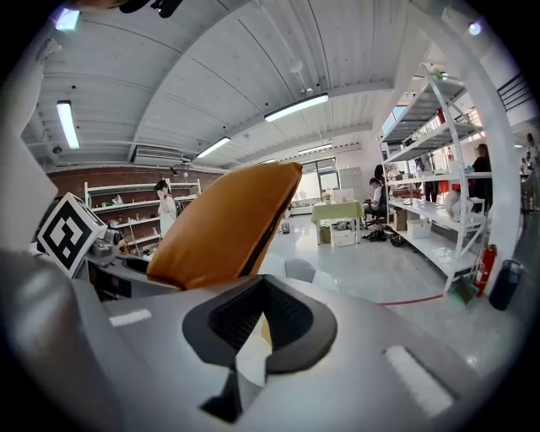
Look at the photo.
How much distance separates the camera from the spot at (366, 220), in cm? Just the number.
291.7
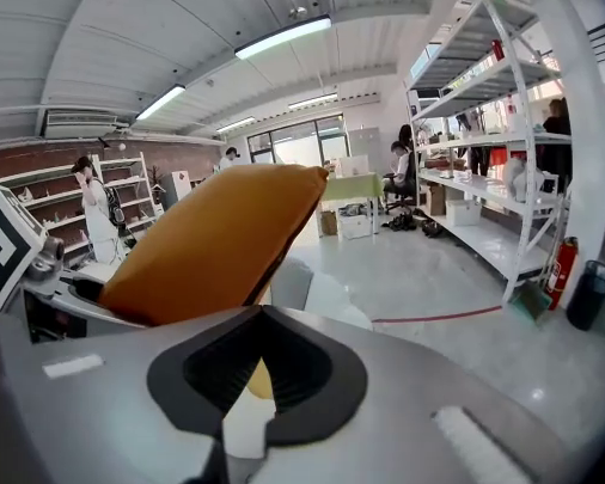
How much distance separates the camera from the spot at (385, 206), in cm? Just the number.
316.8
